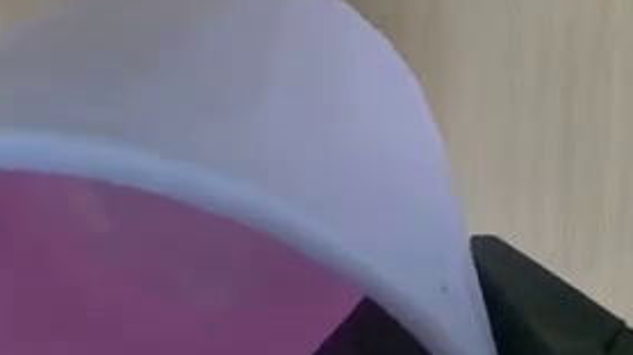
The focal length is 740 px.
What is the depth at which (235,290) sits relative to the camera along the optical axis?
0.477 ft

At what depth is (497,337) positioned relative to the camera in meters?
0.079

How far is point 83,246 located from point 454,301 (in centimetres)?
9.0

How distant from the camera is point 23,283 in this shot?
13.3cm

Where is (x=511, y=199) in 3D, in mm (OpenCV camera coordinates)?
(45, 5, 167)

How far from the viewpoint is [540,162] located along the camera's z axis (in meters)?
0.163

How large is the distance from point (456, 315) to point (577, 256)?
4.57 inches

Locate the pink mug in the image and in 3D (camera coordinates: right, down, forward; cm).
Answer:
[83, 290], at (-4.2, 2.0, 14.1)

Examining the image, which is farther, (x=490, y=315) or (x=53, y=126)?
(x=490, y=315)

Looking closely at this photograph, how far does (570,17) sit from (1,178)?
11.3 cm

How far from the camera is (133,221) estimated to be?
144mm

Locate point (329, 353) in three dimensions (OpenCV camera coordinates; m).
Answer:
(0.001, 0.017, 0.071)

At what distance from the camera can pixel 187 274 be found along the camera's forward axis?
146 mm

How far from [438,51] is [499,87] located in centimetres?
1.6

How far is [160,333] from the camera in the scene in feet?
0.472

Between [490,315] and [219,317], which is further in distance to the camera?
[219,317]

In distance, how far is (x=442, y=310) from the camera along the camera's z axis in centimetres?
6.8
